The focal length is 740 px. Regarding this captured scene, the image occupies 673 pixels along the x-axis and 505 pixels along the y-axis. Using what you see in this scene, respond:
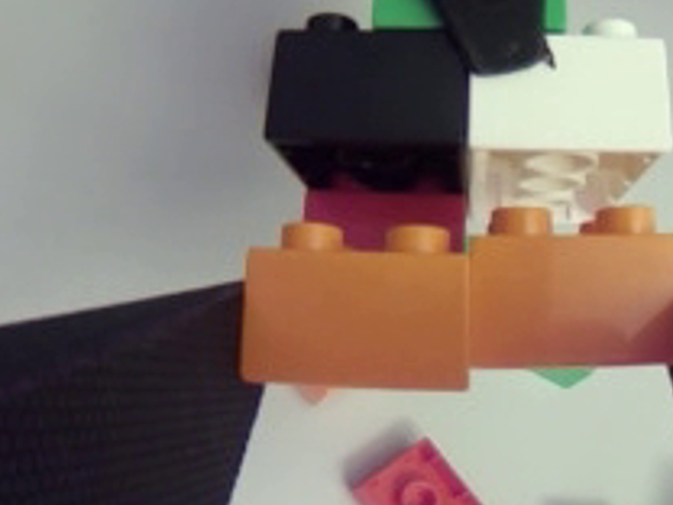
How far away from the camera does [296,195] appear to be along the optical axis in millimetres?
290

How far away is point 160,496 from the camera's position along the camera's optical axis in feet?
0.285

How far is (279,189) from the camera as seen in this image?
0.289 m

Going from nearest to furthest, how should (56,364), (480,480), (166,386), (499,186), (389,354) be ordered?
(56,364)
(166,386)
(389,354)
(499,186)
(480,480)

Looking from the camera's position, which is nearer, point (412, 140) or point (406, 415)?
point (412, 140)

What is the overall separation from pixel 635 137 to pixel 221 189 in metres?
0.198

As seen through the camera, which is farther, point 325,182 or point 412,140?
point 325,182

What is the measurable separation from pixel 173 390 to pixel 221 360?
0.017 meters

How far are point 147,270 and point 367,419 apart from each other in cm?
9.2

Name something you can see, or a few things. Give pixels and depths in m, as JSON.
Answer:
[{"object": "white brick", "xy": [571, 118], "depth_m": 0.106}, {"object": "black brick", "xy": [367, 95], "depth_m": 0.112}]

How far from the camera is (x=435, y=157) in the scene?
0.117 meters

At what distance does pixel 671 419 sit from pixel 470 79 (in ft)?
0.797

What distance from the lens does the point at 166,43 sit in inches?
11.95

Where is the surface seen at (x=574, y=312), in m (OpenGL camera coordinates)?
(0.035, -0.010, -0.107)

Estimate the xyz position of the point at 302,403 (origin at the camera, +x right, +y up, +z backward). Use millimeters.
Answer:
(-13, -52, -251)

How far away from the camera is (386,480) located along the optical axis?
0.778 feet

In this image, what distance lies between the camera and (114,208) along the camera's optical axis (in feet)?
0.858

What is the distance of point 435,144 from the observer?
0.111m
